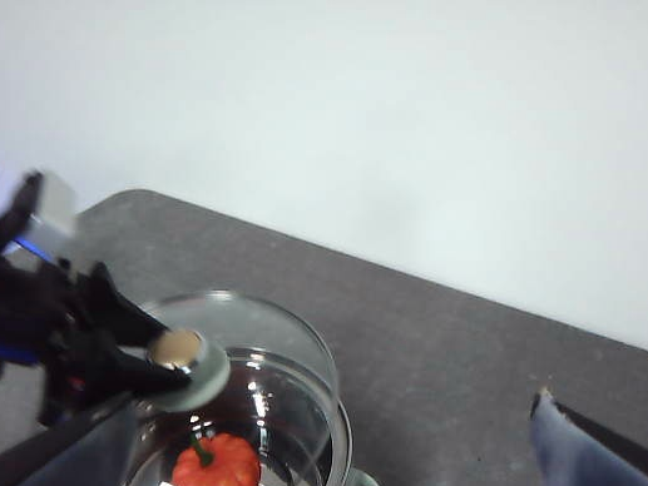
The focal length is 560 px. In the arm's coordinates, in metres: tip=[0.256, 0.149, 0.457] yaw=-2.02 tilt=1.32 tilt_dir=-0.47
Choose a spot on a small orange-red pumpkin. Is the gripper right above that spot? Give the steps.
Small orange-red pumpkin: pixel (216, 476)
Spot straight below the gripper: below the image
Offset right in the image: about -0.080 m
Offset up in the image: about 0.218 m
Image right, in the arm's axes = (cos(yaw), sin(yaw)) = (cos(-2.02), sin(-2.02)) = (-0.434, -0.901)
Image up, in the arm's axes = (-sin(yaw), cos(yaw)) = (0.901, -0.434)
Move = offset right * image right + offset up * image up = -0.080 * (-0.434, -0.901) + 0.218 * (0.901, -0.434) = (0.231, -0.023) m
Goal = tip + move = (0.256, 0.149) + (0.231, -0.023) = (0.487, 0.126) m
Length of the move = sqrt(0.231^2 + (-0.023)^2) = 0.232 m
Lined up (within 0.02 m)? 0.232 >= 0.02, so no
